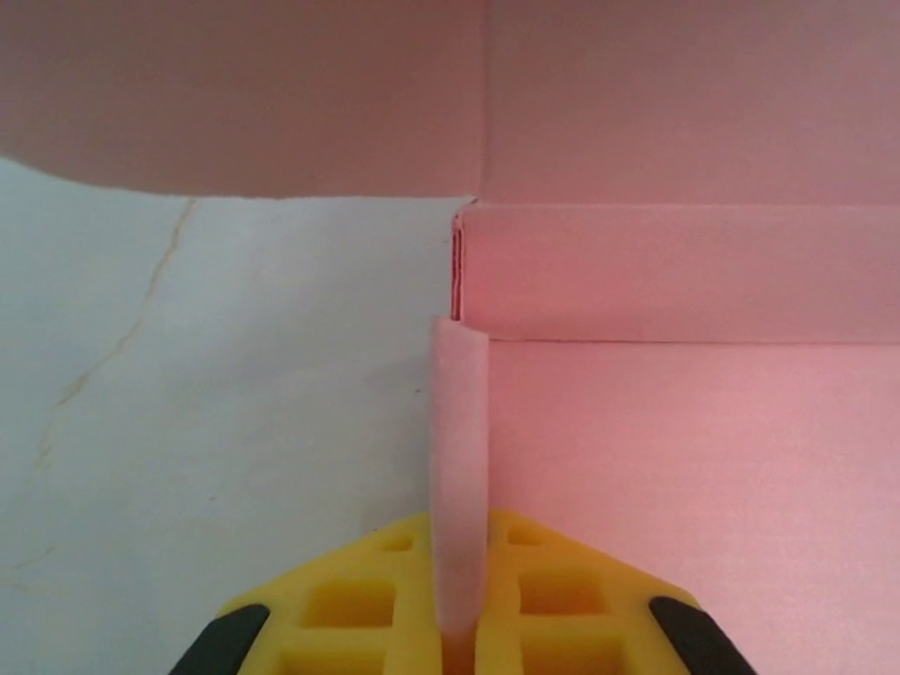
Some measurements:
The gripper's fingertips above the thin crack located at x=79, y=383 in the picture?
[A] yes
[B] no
B

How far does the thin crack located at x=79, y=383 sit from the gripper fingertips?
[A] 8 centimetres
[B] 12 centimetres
A

